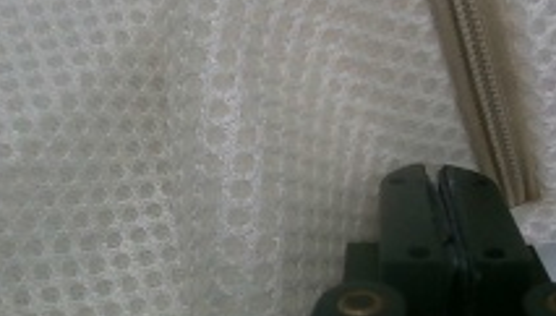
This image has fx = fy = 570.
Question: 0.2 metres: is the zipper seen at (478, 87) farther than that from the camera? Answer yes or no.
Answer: no

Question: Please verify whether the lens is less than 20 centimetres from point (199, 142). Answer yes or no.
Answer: yes

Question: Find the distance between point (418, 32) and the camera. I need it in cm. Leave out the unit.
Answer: 10

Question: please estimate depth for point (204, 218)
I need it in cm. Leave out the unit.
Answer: 9

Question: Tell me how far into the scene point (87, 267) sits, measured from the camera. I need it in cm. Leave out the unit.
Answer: 13

